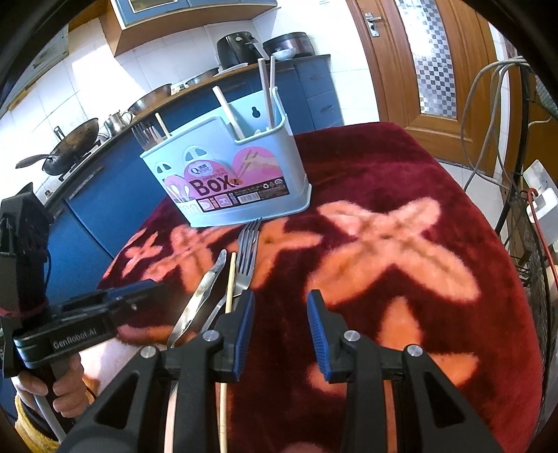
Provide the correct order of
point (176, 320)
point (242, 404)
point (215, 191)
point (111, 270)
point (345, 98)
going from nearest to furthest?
point (242, 404), point (176, 320), point (215, 191), point (111, 270), point (345, 98)

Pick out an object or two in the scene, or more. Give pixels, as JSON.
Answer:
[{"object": "white wall tiles", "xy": [115, 75]}]

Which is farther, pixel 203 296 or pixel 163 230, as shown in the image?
pixel 163 230

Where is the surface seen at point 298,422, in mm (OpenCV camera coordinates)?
(11, 110, 96)

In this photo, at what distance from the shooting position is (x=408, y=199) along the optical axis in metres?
0.205

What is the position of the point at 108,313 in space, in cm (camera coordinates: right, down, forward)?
(-10.9, 4.6, 9.9)

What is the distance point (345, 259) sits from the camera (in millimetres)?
174

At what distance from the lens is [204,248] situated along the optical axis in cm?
25.3

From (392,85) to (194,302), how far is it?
152.0 centimetres

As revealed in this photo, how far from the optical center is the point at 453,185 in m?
0.195

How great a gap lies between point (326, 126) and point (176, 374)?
1492 mm

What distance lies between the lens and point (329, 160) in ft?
1.064

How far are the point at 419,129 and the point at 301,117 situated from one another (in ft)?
2.623

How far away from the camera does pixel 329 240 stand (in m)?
0.196

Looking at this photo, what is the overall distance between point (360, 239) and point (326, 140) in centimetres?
28.3

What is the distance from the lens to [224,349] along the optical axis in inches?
2.88

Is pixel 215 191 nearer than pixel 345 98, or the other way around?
pixel 215 191

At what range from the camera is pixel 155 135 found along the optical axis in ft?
0.819
